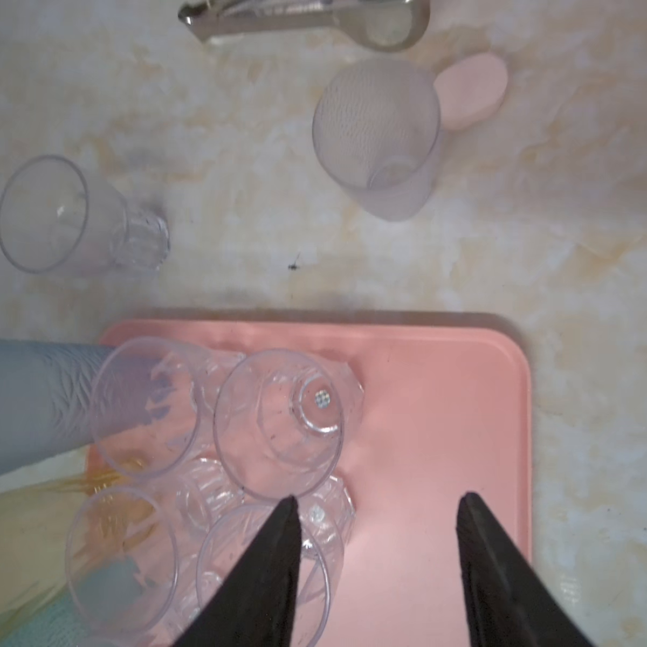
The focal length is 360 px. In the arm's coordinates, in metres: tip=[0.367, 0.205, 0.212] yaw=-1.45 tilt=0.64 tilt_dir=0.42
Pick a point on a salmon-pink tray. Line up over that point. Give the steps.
Salmon-pink tray: pixel (440, 441)
Where the gripper would land: (428, 412)
Offset right in the picture ≈ 0.009 m
Offset up in the picture ≈ -0.021 m
Picture right, in the arm's axes = (cos(yaw), sin(yaw)) = (cos(-1.45), sin(-1.45)) = (0.121, -0.993)
Picture up, in the arm's axes = (-sin(yaw), cos(yaw)) = (0.993, 0.121)
Move = offset right × picture right + offset up × picture up = 0.009 × (0.121, -0.993) + (-0.021) × (0.993, 0.121) = (-0.020, -0.011) m
Target = tip + move = (0.367, 0.205) + (-0.020, -0.011) = (0.347, 0.194) m
Length of the move = √((-0.020)² + (-0.011)²) = 0.023 m
Already lined up (within 0.02 m)? 0.023 ≥ 0.02, so no
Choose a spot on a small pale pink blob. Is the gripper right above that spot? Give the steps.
Small pale pink blob: pixel (473, 82)
Where the gripper would land: (428, 412)
Offset right in the picture ≈ 0.042 m
Offset up in the picture ≈ 0.234 m
Picture right, in the arm's axes = (cos(yaw), sin(yaw)) = (cos(-1.45), sin(-1.45)) = (0.121, -0.993)
Picture up, in the arm's axes = (-sin(yaw), cos(yaw)) = (0.993, 0.121)
Move = offset right × picture right + offset up × picture up = 0.042 × (0.121, -0.993) + 0.234 × (0.993, 0.121) = (0.237, -0.013) m
Target = tip + move = (0.367, 0.205) + (0.237, -0.013) = (0.604, 0.192) m
Length of the move = √(0.237² + (-0.013)²) = 0.237 m
Lined up (within 0.02 m)? 0.237 ≥ 0.02, so no
